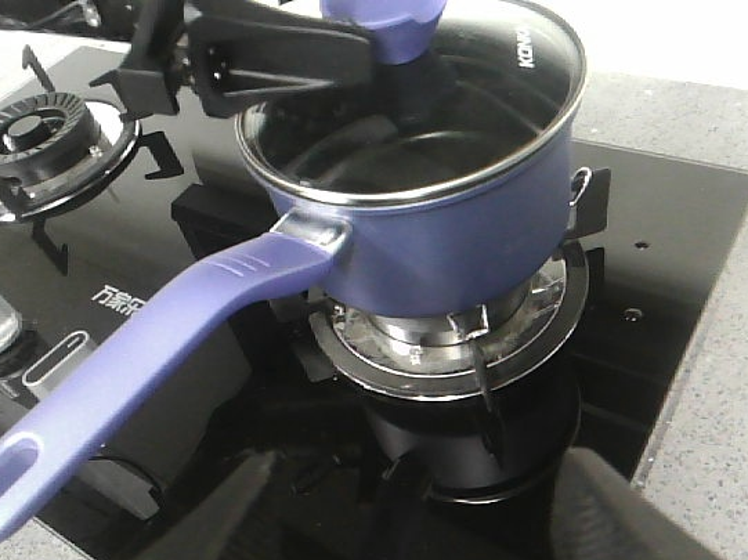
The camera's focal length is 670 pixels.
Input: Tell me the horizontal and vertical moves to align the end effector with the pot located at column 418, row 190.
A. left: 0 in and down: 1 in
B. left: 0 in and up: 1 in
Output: B
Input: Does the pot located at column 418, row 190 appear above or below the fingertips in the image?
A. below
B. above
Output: B
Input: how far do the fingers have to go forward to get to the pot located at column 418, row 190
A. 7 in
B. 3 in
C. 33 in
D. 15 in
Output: A
